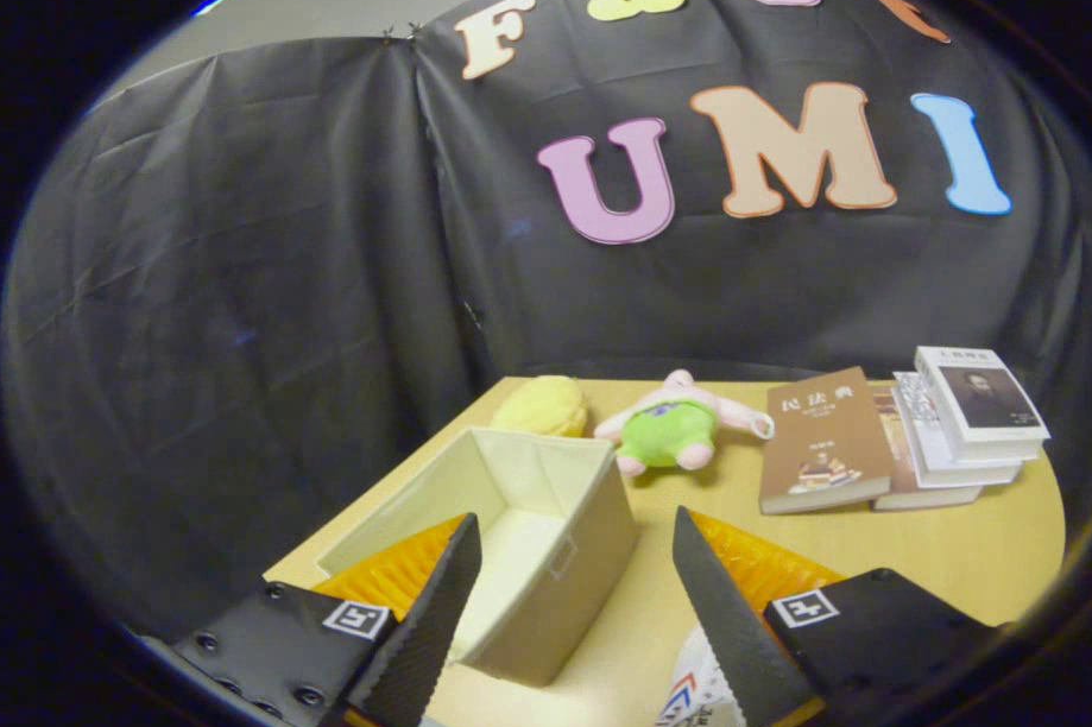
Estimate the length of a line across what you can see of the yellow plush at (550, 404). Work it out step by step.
Real size ≈ 14.7 cm
Edges: (502, 401), (588, 408)
Apparent size = sqrt((588 - 502)^2 + (408 - 401)^2) = 86 px
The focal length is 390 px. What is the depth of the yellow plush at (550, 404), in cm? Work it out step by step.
Depth = focal length * real size / apparent size = 390 * 14.7 / 86 = 66.7 cm
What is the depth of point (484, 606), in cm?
36.0
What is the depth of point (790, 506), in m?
0.375
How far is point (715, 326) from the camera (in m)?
0.821
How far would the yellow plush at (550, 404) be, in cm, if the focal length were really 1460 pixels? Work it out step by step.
Depth = focal length * real size / apparent size = 1460 * 14.7 / 86 = 249.6 cm
